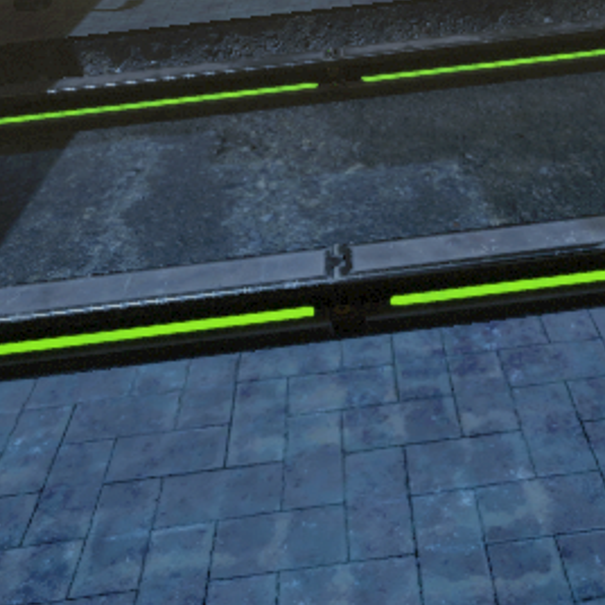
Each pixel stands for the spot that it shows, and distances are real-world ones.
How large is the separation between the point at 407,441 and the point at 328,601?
48.5 inches

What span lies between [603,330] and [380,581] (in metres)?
2.71

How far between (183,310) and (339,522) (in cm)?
352

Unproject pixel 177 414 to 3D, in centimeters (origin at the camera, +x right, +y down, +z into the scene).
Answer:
(-90, 82, 572)

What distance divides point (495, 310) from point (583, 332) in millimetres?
1907

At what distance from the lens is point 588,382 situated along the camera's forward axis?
517 centimetres

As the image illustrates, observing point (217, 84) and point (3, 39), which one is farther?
point (3, 39)

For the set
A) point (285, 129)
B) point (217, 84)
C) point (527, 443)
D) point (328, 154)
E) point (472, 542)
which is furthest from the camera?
point (217, 84)

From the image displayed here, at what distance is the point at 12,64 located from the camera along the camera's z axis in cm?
1479

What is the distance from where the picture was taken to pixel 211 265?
26.0 ft

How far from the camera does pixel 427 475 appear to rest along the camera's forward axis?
4.82m

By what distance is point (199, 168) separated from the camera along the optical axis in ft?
37.9

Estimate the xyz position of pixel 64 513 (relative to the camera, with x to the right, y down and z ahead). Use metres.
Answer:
(-1.53, 1.37, 5.17)

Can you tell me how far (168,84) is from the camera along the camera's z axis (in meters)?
13.0

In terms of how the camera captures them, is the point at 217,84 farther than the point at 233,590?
Yes

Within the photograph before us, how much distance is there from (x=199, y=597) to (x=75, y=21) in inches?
550

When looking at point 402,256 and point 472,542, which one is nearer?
point 472,542

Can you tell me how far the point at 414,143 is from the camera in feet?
36.5

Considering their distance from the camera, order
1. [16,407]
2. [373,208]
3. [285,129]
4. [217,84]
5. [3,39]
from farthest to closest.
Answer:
[3,39] → [217,84] → [285,129] → [373,208] → [16,407]

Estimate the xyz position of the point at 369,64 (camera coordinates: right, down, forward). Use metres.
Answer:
(1.26, -4.37, 12.85)

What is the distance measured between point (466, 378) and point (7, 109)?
11.3 m

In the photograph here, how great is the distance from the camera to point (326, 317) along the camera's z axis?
7.74m

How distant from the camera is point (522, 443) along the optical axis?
4.86m
